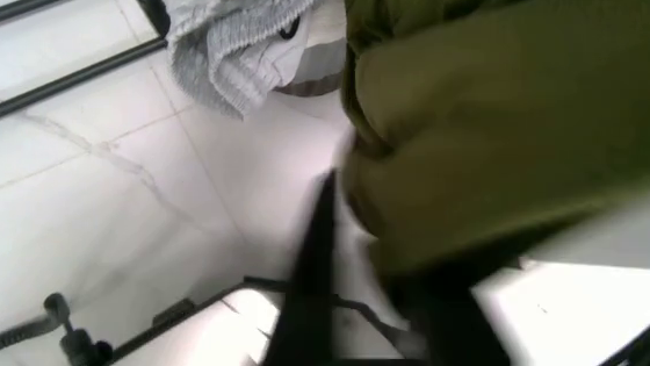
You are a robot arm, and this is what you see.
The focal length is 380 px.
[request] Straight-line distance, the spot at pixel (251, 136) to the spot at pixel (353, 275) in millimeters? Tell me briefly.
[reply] 318 mm
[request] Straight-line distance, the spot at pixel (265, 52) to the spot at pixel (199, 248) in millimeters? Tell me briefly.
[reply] 459 mm
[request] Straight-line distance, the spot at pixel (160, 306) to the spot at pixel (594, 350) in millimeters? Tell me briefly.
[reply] 909 mm
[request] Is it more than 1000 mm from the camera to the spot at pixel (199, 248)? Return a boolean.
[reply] False
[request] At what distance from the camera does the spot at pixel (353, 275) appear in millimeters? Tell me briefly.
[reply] Maybe 698 mm.
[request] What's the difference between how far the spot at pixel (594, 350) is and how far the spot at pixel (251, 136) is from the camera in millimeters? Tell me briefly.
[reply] 132 mm behind.
